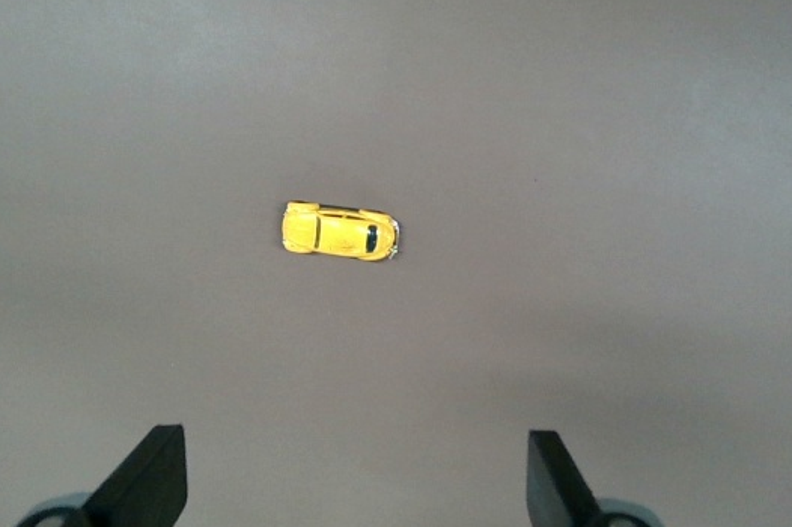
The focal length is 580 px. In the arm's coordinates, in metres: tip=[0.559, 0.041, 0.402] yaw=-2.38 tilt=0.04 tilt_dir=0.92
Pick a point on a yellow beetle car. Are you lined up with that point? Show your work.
Yellow beetle car: at (313, 228)
Going straight down, the gripper lands at: (400, 240)
Gap right in the image: about -0.078 m
Gap up in the image: about 0.017 m
Image right, in the arm's axes = (cos(yaw), sin(yaw)) = (cos(-2.38), sin(-2.38)) = (-0.724, -0.690)
Image up, in the arm's axes = (-sin(yaw), cos(yaw)) = (0.690, -0.724)
Move = gap right * image right + gap up * image up = -0.078 * (-0.724, -0.690) + 0.017 * (0.690, -0.724) = (0.068, 0.042) m
Target = tip + move = (0.559, 0.041) + (0.068, 0.042) = (0.627, 0.083) m
Length of the move = sqrt(0.068^2 + 0.042^2) = 0.080 m
Lined up (within 0.02 m)? 0.080 >= 0.02, so no
